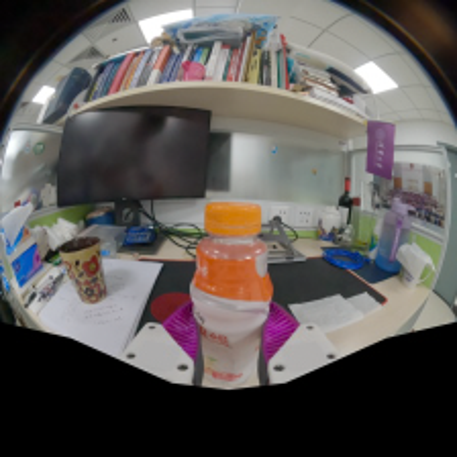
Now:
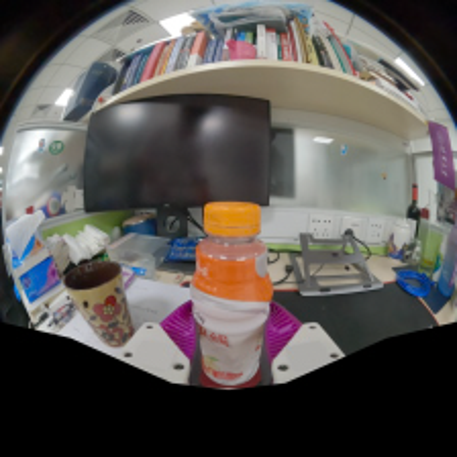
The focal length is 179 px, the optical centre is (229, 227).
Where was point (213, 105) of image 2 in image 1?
[165, 115]
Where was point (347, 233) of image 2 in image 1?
[275, 219]
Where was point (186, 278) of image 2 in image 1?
[141, 256]
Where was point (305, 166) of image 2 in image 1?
[238, 164]
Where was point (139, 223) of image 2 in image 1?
[100, 215]
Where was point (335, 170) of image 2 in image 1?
[265, 167]
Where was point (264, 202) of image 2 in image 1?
[200, 195]
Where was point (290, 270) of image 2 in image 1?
hidden
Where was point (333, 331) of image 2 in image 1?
hidden
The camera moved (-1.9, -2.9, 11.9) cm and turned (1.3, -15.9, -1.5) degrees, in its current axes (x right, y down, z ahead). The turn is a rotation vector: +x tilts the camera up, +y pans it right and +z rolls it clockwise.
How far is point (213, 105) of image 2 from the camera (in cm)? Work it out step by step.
Same point in image 1: (165, 115)
Lens distortion: too large to triangulate
Depth ≈ 40.0 cm
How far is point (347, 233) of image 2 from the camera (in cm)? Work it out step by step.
Same point in image 1: (275, 219)
Lens distortion: too large to triangulate
Depth ≈ 48.1 cm
